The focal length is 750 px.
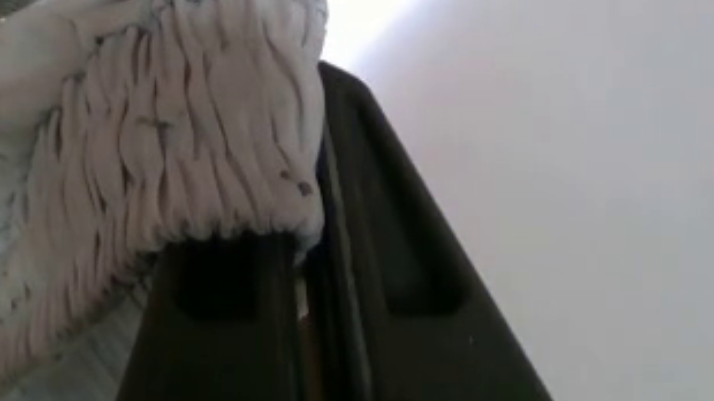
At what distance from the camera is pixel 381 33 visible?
0.973m

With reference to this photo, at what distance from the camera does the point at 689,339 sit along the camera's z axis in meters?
0.717

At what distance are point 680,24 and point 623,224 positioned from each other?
192 millimetres

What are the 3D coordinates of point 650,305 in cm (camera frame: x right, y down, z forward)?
(26.1, 9.2, 73.9)

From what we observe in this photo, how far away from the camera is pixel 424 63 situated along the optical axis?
3.006 feet

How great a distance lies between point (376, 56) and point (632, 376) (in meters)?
0.467

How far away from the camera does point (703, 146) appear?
0.712m

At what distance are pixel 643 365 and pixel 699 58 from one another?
0.281 m

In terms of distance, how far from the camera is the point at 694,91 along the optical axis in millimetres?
718

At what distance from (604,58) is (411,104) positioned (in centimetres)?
23.7

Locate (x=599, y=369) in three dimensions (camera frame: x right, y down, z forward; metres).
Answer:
(0.224, 0.156, 0.768)

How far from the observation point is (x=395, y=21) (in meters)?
0.957

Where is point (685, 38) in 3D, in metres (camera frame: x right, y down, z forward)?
(0.295, -0.150, 0.722)

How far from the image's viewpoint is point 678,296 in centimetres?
72.5

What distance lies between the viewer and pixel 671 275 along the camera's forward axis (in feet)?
2.388

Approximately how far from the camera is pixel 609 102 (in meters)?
0.767

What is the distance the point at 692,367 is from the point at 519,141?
0.853ft
